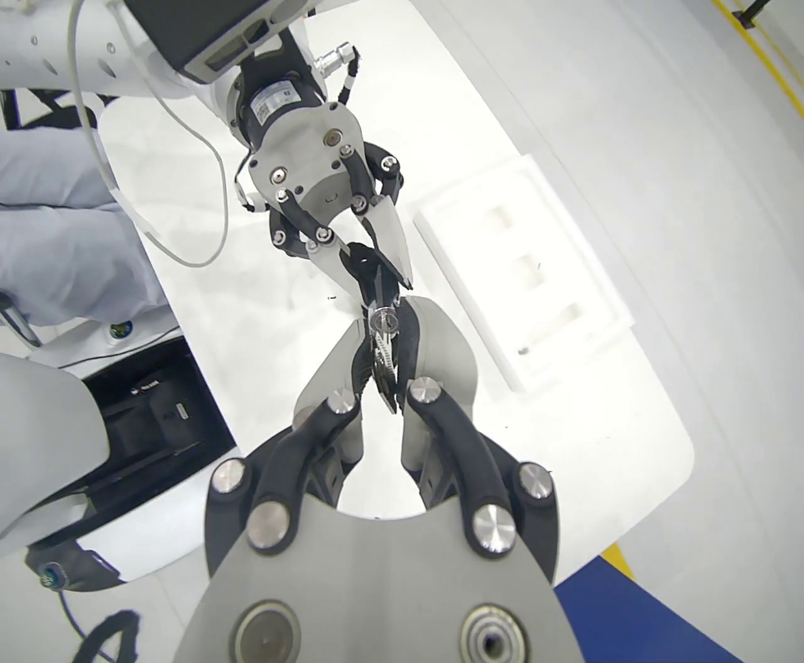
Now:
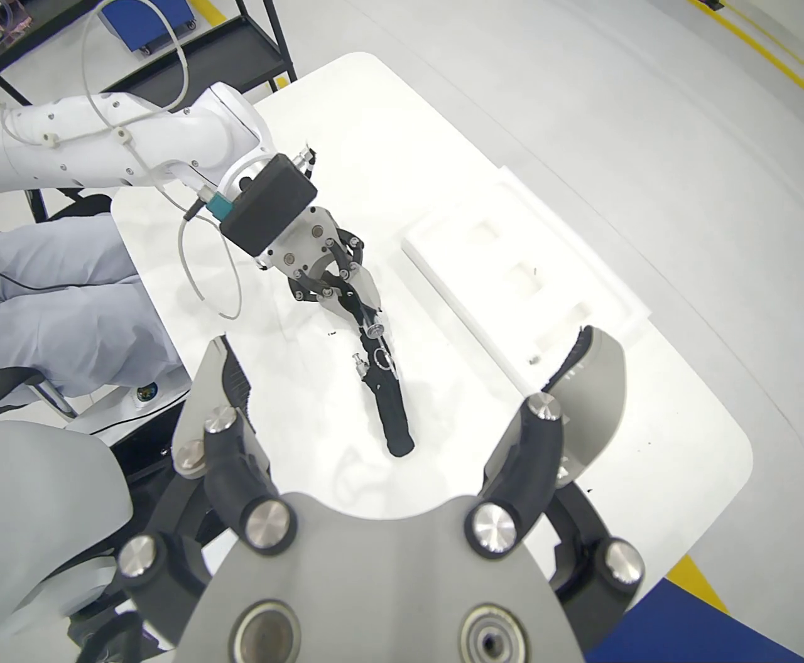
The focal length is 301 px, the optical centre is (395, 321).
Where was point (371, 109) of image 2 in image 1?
[399, 63]
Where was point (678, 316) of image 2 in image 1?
[646, 322]
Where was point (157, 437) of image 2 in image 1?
[128, 375]
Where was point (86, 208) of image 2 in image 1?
[65, 120]
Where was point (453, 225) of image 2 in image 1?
[468, 206]
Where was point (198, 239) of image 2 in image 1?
[199, 178]
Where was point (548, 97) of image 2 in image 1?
[569, 81]
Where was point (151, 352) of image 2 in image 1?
[130, 289]
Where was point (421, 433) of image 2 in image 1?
hidden
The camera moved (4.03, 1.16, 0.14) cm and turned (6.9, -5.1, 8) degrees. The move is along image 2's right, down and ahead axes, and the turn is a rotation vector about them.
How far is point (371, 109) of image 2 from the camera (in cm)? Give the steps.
Same point in image 1: (399, 63)
Lens distortion: too large to triangulate
Depth by eye ≈ 55.4 cm
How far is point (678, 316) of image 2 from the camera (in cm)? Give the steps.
Same point in image 1: (646, 322)
Lens distortion: too large to triangulate
Depth by eye ≈ 102.9 cm
